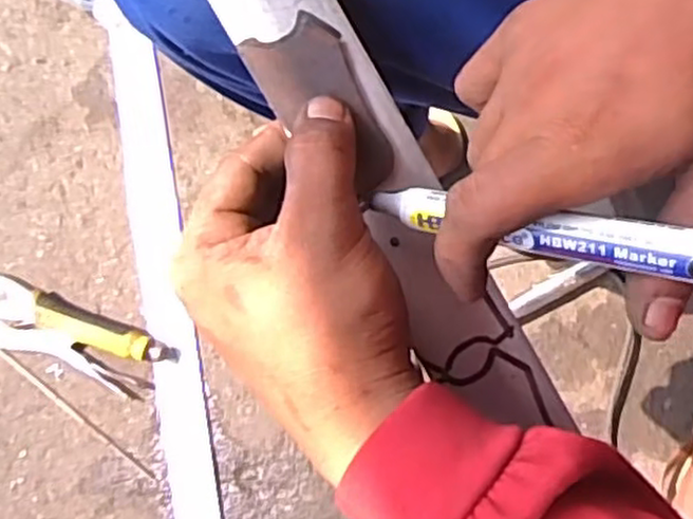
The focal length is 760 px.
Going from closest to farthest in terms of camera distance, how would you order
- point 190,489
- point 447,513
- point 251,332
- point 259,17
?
point 447,513 → point 251,332 → point 259,17 → point 190,489

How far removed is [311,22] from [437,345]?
0.419ft

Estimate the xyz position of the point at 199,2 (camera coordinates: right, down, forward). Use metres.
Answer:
(-0.053, -0.093, 0.275)

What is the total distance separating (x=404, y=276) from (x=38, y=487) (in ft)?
1.870

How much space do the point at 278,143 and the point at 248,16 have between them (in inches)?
1.83

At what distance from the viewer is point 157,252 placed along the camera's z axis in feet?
2.470

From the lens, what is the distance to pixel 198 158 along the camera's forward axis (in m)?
0.764

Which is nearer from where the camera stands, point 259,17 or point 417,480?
point 417,480

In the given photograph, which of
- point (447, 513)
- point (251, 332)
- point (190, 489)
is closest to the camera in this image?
point (447, 513)

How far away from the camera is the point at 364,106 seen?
274mm

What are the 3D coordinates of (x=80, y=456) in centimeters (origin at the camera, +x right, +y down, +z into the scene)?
(-23.8, 17.5, 73.8)

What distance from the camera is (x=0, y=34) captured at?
0.806 m

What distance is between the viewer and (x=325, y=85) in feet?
0.890

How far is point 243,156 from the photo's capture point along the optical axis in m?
0.274

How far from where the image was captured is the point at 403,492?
22.6cm

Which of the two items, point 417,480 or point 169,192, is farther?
point 169,192

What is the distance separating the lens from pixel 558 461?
0.223 m

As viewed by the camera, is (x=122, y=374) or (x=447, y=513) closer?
(x=447, y=513)

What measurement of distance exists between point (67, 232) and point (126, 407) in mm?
179

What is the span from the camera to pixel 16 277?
2.518 ft

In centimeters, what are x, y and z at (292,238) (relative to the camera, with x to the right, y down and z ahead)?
(-1.6, -0.7, 23.8)

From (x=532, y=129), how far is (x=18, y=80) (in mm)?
708

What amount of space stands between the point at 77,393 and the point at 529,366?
1.840 ft
